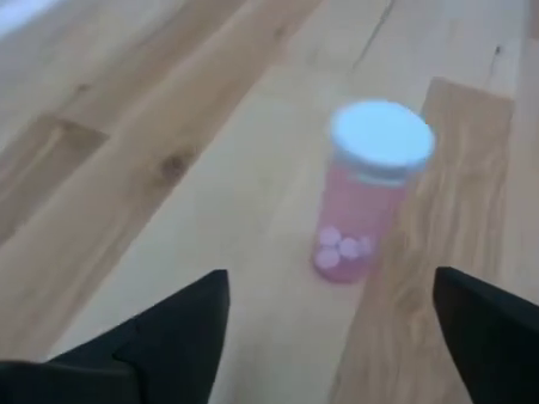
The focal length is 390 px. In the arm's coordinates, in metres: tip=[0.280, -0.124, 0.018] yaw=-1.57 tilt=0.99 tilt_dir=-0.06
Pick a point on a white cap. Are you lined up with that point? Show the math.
White cap: at (383, 135)
Going straight down, the gripper lands at: (317, 324)
Gap right in the picture ≈ 0.009 m
Gap up in the picture ≈ 0.025 m
Picture right, in the arm's axes = (cos(yaw), sin(yaw)) = (cos(-1.57), sin(-1.57)) = (0.001, -1.000)
Picture up, in the arm's axes = (-sin(yaw), cos(yaw)) = (1.000, 0.001)
Move = gap right × picture right + gap up × picture up = 0.009 × (0.001, -1.000) + 0.025 × (1.000, 0.001) = (0.025, -0.009) m
Target = tip + move = (0.280, -0.124) + (0.025, -0.009) = (0.305, -0.133) m
Length of the move = √(0.025² + (-0.009)²) = 0.027 m
Lined up (within 0.02 m)? 0.027 ≥ 0.02, so no
